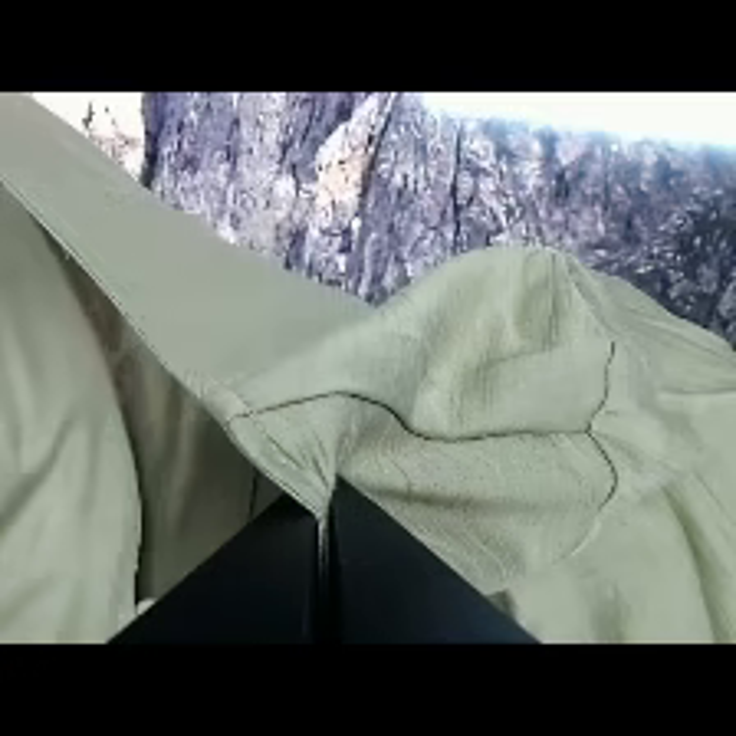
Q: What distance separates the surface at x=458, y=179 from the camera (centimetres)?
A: approx. 39.3 cm
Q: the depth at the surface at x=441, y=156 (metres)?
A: approx. 0.395 m
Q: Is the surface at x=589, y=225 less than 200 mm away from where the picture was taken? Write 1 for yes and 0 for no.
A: 0
